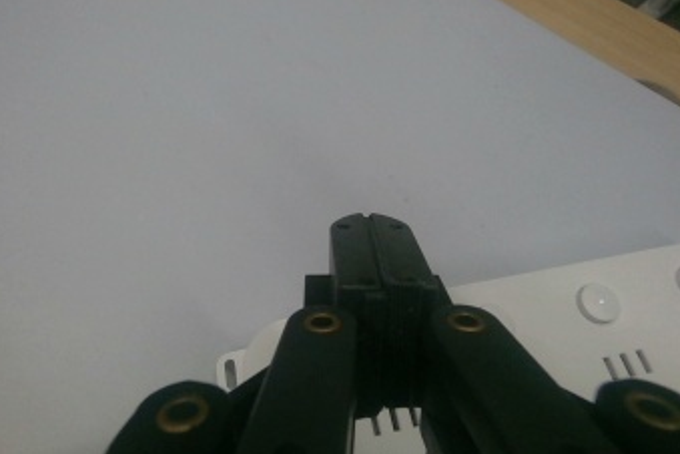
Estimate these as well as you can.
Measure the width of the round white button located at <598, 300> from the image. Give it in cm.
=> 1.5 centimeters.
